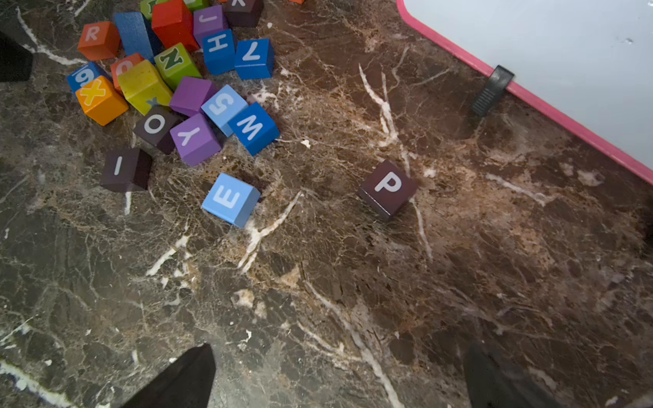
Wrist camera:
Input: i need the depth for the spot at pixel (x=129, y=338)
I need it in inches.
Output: 7.3 inches
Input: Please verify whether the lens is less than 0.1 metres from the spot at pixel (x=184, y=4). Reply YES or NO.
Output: NO
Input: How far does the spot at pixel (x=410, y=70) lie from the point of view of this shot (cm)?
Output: 23.0 centimetres
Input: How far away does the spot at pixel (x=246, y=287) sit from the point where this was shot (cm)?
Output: 18.8 centimetres
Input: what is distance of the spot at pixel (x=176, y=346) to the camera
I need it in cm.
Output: 18.0 centimetres
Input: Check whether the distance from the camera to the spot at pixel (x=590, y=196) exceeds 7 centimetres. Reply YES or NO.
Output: YES
